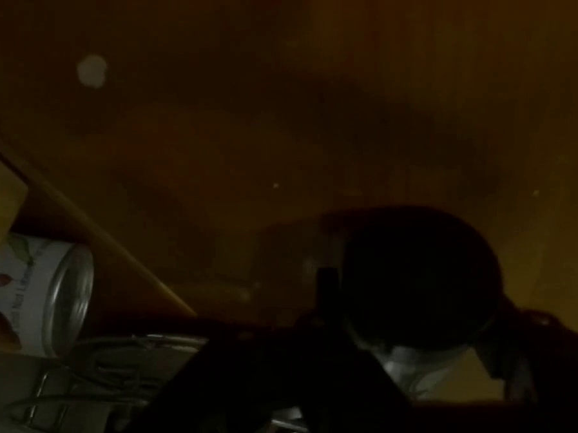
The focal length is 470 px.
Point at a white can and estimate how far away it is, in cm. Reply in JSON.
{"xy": [24, 316], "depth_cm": 14.9}
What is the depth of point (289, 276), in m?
0.188
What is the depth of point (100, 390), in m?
0.294
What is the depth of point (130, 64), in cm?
10.5
